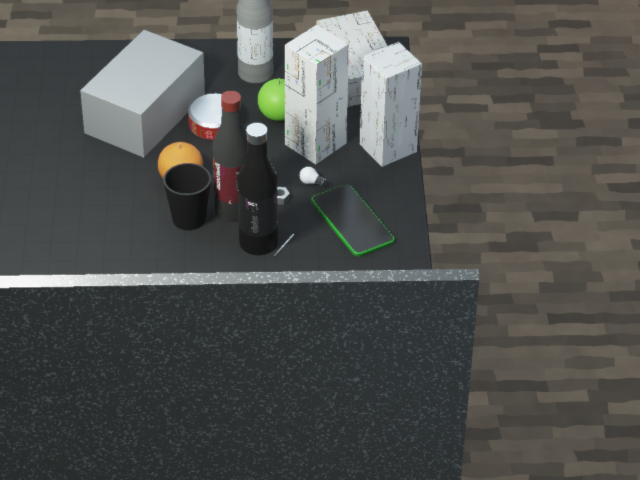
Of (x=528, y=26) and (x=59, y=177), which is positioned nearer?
(x=59, y=177)

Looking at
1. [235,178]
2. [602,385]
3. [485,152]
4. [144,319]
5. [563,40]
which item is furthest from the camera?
[563,40]

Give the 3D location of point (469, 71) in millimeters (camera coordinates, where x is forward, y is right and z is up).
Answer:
(4675, 347, 391)

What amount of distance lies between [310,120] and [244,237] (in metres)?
0.241

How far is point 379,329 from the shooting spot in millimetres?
2586

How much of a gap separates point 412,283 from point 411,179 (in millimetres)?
733

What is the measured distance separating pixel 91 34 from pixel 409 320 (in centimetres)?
235.4

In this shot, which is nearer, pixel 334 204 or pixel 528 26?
pixel 334 204

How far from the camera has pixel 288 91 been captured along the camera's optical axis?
3217 mm

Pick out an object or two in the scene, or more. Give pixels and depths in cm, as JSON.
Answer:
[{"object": "box", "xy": [316, 93], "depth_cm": 316.5}, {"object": "bulb", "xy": [311, 177], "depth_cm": 321.6}]

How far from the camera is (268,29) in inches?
131.87

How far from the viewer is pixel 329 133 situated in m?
3.252

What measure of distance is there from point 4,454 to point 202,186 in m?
0.612

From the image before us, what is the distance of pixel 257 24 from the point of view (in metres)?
3.329

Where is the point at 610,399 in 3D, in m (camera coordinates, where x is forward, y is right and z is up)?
(3.951, 0.569, -0.313)

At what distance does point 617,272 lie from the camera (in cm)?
420.5

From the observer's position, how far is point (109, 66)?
3.298 m

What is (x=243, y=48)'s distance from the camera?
3.373 m
